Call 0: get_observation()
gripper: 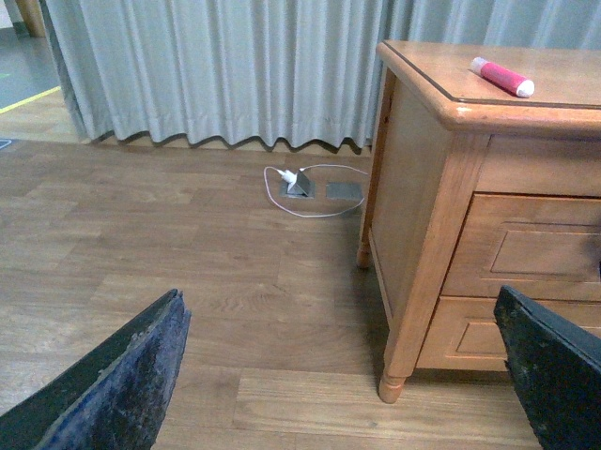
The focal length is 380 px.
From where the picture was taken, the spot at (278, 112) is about 146.7 cm away.
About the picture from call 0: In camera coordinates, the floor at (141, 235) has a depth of 103.7 cm.
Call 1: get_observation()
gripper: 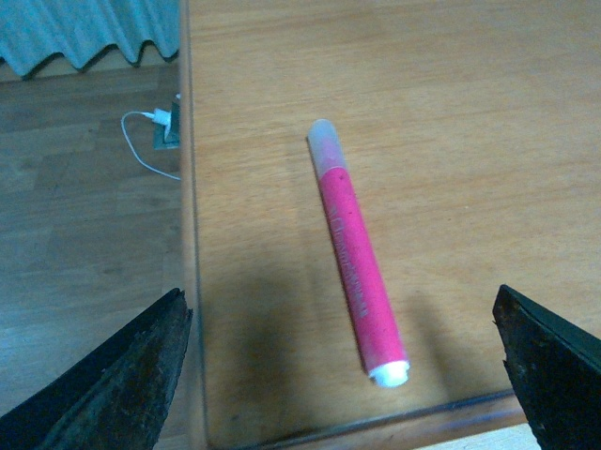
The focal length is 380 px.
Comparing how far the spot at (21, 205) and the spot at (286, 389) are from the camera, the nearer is the spot at (286, 389).
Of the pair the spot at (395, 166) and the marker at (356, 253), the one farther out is the spot at (395, 166).
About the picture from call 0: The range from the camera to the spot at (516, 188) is 38.9 cm.
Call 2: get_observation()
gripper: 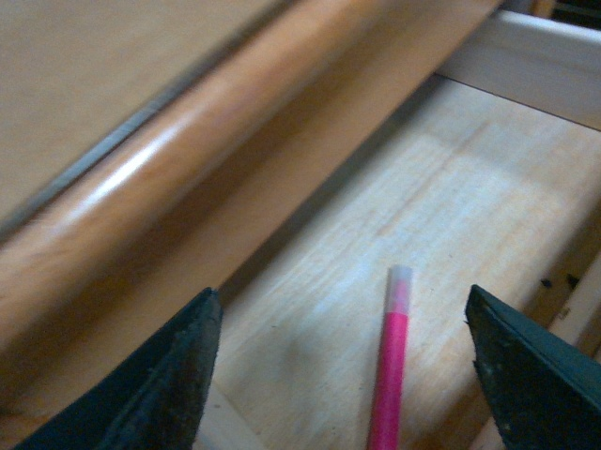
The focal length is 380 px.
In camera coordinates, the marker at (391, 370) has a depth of 23.5 cm.
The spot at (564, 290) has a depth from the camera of 24.3 cm.
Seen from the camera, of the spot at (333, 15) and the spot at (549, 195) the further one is the spot at (549, 195).
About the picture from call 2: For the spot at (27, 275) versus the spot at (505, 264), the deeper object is the spot at (505, 264).
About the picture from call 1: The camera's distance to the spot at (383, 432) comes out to 13.3 cm.
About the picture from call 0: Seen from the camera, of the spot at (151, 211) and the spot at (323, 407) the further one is the spot at (151, 211).
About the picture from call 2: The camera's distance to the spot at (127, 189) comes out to 10.1 cm.
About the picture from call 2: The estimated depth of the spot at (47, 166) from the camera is 10.4 cm.
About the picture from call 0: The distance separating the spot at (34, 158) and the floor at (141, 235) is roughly 74.9 cm.
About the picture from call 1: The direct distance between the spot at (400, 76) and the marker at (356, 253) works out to 14.8 cm.
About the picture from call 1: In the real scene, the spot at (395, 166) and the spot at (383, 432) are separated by 12.6 cm, point to point.
